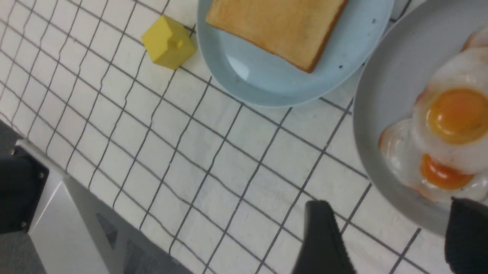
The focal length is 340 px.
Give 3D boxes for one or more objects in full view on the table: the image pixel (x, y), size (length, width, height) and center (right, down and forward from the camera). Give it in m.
- yellow cube: [167, 43], [0.040, 0.038, 0.035], [-0.076, -0.098, 0.372] m

